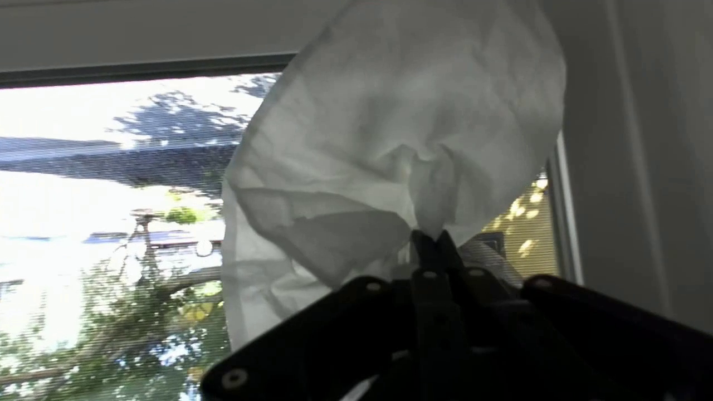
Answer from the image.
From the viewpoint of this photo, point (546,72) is 0.162 m away.
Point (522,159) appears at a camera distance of 0.164 m.
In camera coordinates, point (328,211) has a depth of 0.169 m.
